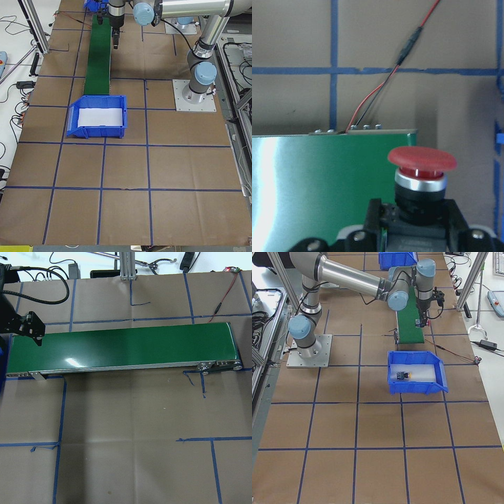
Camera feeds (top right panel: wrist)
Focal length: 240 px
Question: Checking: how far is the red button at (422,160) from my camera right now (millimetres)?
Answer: 142mm

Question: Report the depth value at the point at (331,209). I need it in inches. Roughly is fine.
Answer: 13in

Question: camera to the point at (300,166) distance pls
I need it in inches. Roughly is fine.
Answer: 12in

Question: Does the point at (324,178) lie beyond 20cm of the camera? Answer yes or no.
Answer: yes

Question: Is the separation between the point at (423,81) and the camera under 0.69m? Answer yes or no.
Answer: yes

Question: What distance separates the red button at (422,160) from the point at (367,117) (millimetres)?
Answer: 250mm

